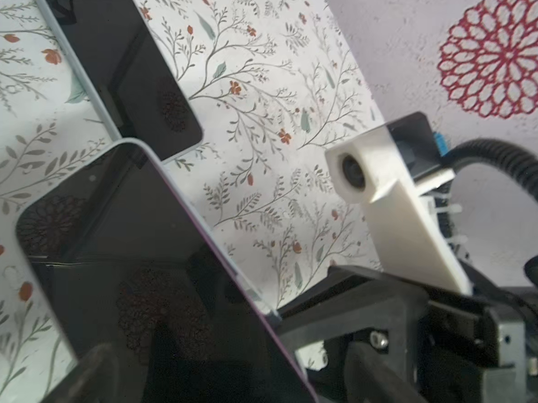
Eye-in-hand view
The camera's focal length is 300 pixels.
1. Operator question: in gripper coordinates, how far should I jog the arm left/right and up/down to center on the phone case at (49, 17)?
12.4 centimeters to the left; 9.1 centimeters up
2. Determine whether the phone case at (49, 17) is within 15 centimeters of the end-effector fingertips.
nope
